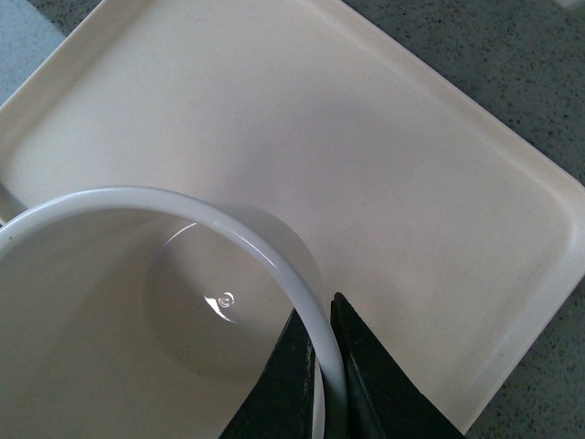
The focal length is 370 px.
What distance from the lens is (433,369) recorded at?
0.196m

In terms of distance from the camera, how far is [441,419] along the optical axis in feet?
0.198

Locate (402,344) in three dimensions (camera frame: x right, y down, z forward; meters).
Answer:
(0.060, 0.066, 0.198)

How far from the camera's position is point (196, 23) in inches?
8.76

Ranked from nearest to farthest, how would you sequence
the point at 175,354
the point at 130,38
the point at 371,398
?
the point at 371,398 < the point at 175,354 < the point at 130,38

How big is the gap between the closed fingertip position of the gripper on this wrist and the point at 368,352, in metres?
0.027

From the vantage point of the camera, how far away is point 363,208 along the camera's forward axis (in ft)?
0.681

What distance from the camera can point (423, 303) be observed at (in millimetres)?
201

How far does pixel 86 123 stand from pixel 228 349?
15.6 cm

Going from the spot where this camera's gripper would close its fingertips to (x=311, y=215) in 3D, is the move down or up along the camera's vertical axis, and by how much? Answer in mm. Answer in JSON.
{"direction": "up", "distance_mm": 27}

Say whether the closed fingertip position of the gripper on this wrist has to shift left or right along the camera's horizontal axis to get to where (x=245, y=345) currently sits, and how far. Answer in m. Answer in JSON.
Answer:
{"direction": "left", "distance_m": 0.030}

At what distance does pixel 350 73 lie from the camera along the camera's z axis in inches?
8.59

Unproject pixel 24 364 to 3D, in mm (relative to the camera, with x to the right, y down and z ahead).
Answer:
(-73, 38, 98)

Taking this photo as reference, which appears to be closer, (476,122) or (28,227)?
(28,227)

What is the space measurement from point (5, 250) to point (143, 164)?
143mm

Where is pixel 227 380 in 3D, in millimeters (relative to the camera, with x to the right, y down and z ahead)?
(-30, 72, 165)

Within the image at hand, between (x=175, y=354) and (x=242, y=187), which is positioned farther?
(x=242, y=187)

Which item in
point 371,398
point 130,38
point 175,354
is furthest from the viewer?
point 130,38

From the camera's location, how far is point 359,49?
22.0 cm

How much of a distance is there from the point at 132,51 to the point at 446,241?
0.715 ft

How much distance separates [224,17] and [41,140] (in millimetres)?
132

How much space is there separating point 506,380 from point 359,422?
0.177 metres

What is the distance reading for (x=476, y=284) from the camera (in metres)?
0.202

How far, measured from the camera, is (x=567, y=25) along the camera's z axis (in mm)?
226

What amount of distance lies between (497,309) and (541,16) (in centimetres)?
18.4

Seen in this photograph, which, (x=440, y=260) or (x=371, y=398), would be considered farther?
(x=440, y=260)

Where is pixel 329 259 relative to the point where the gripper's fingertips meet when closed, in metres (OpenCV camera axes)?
(0.013, -0.003, 0.103)
